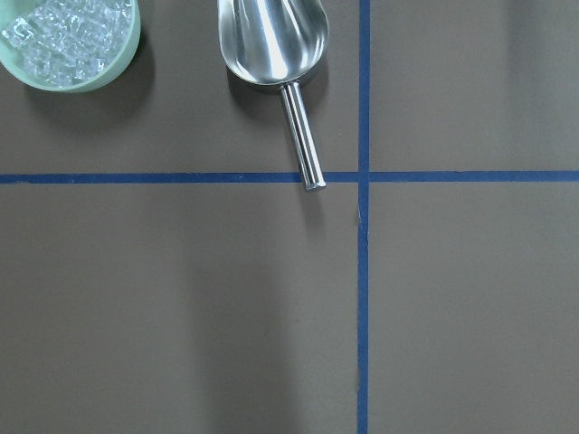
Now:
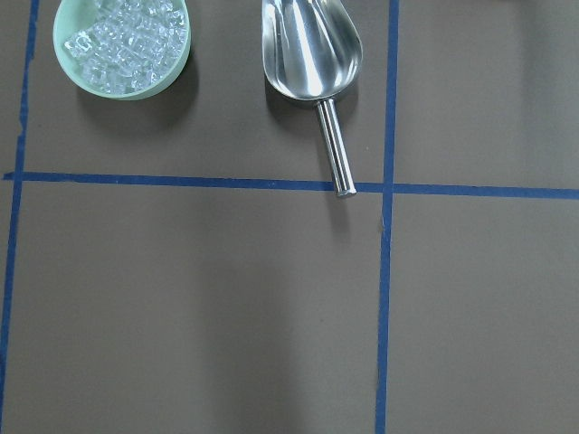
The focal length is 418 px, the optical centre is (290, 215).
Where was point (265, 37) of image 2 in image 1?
[222, 16]
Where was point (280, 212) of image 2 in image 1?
[248, 207]
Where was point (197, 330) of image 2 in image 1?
[167, 335]
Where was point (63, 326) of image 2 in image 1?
[27, 337]
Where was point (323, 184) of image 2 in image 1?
[294, 176]
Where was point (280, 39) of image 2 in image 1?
[239, 17]
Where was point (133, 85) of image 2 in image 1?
[79, 76]
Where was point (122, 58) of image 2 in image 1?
[67, 45]
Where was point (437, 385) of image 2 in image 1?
[421, 384]
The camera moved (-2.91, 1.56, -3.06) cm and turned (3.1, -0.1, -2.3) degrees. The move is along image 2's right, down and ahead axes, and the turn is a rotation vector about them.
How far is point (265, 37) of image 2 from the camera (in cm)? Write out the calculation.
In image 1: (222, 16)
Lens distortion: small
With the camera's turn undone = (222, 16) rotated by (-3.1, 0.1, 2.3) degrees = (232, 41)
Shift in x = 232 - 265 = -33 px
Pixels from centre = 232 - 290 = -58 px
Depth = (focal length · move right - pixels from centre · move ahead) / shift = (418 · (-2.91) - (-58) · (-3.06)) / (-33) = (-1216.38 - 177.48) / (-33) = -1393.86 / (-33) = 42.2 cm
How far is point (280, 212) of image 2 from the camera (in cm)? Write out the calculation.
In image 1: (248, 207)
Lens distortion: small
With the camera's turn undone = (248, 207) rotated by (-3.1, 0.1, 2.3) degrees = (249, 228)
Shift in x = 249 - 280 = -31 px
Pixels from centre = 249 - 290 = -41 px
Depth = (focal length · move right - pixels from centre · move ahead) / shift = (418 · (-2.91) - (-41) · (-3.06)) / (-31) = (-1216.38 - 125.46) / (-31) = -1341.84 / (-31) = 43.3 cm
